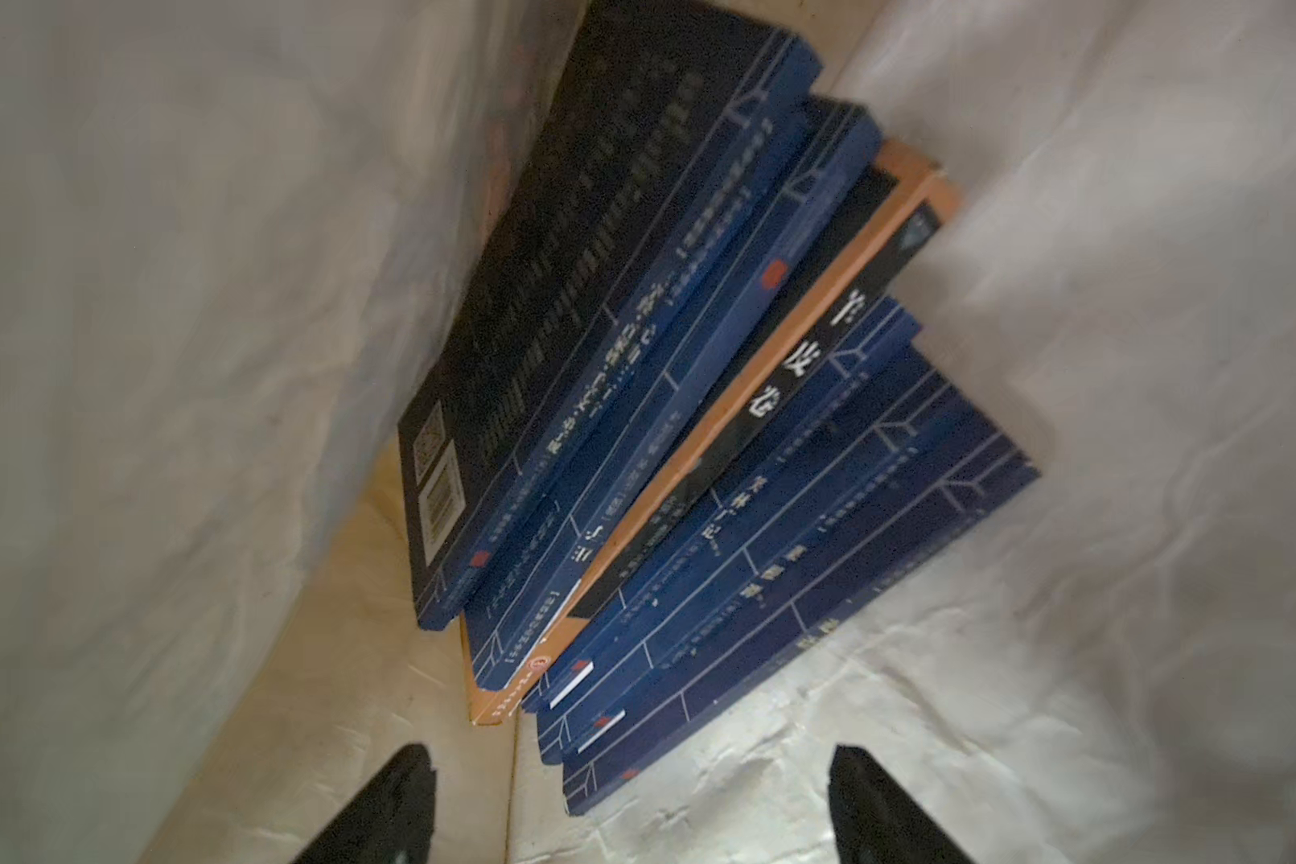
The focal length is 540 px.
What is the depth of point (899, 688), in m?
0.140
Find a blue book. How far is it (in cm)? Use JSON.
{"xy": [535, 574], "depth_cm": 15.2}
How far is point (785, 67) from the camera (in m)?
0.105
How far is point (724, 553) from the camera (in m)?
0.152
